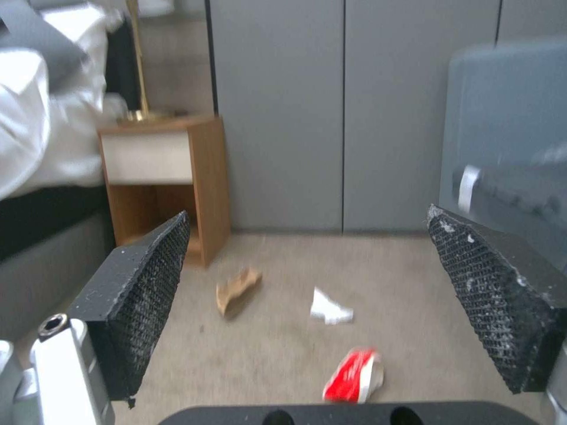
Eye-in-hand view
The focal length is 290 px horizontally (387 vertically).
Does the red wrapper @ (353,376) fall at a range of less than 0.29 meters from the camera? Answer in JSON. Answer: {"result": false}
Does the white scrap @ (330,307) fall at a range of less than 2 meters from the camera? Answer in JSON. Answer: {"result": true}
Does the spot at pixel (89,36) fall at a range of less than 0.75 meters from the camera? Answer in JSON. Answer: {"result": false}
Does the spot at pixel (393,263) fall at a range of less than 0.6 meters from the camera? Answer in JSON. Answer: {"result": false}
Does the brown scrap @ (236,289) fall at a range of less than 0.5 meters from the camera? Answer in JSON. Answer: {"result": false}
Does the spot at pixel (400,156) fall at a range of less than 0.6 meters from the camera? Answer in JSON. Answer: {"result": false}
